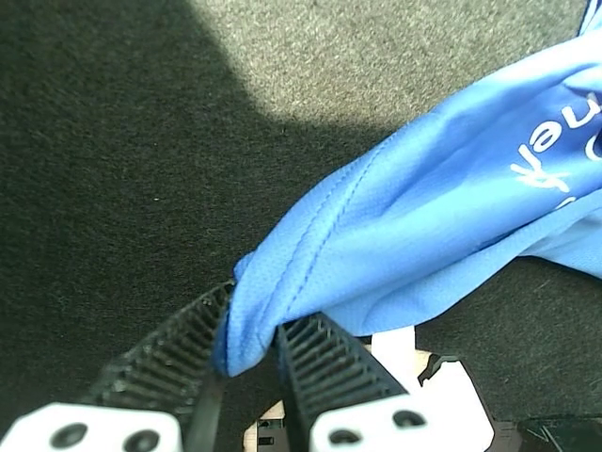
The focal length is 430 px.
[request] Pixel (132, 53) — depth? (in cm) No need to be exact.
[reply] About 16 cm.
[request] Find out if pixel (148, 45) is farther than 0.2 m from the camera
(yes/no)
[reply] No.
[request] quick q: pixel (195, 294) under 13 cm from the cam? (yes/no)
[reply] No.
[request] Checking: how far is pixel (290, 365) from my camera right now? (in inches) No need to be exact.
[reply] About 4 in.
